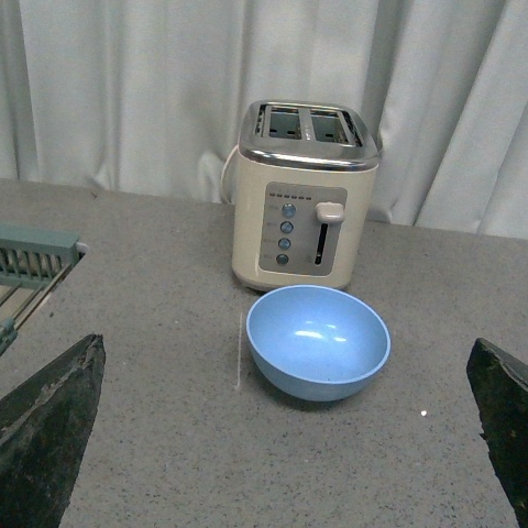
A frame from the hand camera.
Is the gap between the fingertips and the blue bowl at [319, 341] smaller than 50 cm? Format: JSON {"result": true}
